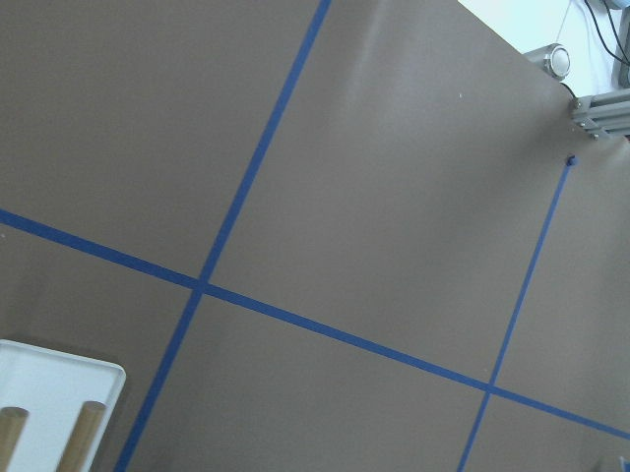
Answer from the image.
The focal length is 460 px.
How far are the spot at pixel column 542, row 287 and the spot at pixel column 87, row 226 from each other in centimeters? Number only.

55.3

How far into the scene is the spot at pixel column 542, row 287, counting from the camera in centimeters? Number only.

61.5

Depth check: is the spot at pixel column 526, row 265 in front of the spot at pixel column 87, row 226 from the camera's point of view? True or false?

false

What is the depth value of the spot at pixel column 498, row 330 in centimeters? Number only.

58.6

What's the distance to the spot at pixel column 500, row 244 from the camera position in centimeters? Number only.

57.5

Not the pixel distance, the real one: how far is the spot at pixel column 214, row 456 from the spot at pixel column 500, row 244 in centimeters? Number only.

41.0

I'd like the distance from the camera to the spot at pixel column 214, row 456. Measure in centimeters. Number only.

43.6

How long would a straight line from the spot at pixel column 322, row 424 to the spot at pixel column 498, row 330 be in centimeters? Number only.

26.1

